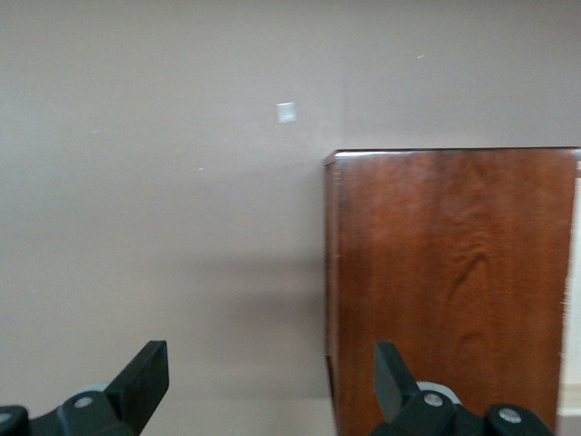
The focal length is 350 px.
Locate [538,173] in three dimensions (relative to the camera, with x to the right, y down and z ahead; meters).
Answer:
(0.258, -0.051, 0.367)

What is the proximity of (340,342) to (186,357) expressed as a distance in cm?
34.7

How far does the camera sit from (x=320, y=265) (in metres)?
0.593

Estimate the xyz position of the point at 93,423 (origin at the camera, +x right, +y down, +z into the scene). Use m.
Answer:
(-0.057, 0.057, 0.098)

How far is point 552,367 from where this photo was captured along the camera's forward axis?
0.395m

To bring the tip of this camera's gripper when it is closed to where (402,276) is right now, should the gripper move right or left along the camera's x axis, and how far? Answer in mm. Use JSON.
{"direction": "right", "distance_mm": 129}

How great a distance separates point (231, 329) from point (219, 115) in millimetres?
360

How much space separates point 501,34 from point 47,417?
69.1cm

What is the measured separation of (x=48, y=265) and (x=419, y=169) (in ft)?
2.016

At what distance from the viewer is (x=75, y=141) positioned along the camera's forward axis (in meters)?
0.573

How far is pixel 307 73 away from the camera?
55.5cm

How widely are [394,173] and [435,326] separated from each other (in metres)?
0.177

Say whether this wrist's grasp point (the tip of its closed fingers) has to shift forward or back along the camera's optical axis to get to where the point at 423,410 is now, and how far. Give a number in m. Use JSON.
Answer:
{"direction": "back", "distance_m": 0.063}

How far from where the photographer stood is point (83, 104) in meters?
0.565

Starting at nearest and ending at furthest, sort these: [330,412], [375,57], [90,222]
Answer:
[375,57] → [90,222] → [330,412]

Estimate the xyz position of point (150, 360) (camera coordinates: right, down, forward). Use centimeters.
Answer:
(-5.5, 5.3, 13.5)

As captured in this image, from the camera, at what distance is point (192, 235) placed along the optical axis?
0.591 m

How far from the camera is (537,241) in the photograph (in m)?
0.376

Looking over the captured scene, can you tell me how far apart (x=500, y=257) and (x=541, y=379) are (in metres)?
0.153

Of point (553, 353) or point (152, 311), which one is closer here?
point (553, 353)

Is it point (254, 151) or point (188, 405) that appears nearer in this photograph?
point (254, 151)

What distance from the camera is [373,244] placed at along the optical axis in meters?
0.378

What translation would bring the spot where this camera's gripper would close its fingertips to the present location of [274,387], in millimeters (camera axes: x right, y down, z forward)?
(-23, 232, 459)

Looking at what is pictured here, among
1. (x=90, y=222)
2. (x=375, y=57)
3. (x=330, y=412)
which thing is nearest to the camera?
(x=375, y=57)

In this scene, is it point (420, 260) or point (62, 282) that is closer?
point (420, 260)

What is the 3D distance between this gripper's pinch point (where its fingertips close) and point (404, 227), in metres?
0.254

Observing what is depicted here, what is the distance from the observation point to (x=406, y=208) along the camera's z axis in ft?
1.223
